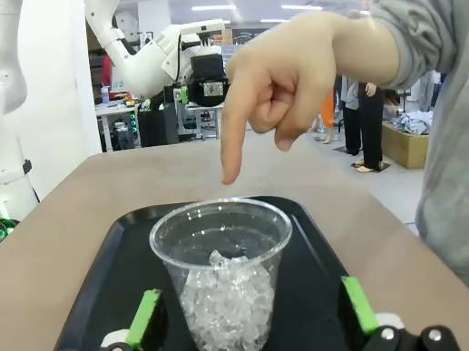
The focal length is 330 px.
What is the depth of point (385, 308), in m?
0.260
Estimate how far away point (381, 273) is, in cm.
30.9
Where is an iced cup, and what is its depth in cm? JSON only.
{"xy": [219, 248], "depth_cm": 24.4}
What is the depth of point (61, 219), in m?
0.479
